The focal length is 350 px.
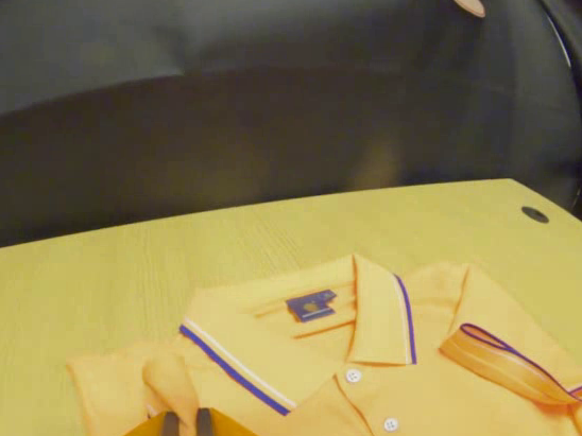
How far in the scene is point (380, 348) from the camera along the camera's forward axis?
8.13 inches

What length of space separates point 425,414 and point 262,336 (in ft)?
0.407

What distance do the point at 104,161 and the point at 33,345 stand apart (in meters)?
0.252

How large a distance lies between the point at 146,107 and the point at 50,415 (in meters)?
0.354

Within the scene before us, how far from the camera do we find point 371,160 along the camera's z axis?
0.496 meters

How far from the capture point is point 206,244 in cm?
33.5

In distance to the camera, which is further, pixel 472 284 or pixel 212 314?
pixel 472 284

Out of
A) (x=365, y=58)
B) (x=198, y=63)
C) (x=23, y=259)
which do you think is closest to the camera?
(x=23, y=259)

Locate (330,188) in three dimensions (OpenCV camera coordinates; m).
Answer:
(0.059, -0.049, 0.488)

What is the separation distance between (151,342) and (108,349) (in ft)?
0.114

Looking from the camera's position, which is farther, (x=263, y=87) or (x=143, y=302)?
(x=263, y=87)

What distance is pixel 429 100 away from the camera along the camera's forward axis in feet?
1.623

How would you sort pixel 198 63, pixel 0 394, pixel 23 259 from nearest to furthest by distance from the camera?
pixel 0 394 < pixel 23 259 < pixel 198 63

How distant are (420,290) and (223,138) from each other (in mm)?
285

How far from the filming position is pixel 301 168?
45.4 cm

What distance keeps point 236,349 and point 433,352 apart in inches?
5.53

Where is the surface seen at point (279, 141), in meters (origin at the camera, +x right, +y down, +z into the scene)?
(-0.010, -0.110, 0.424)

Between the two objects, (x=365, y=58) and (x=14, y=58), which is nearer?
(x=14, y=58)

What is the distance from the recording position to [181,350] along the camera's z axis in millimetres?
198

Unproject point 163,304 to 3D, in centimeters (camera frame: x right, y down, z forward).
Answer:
(-10.0, 7.9, 24.8)

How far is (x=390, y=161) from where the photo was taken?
0.514 m

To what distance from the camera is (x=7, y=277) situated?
0.254 meters

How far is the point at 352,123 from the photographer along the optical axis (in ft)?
1.495
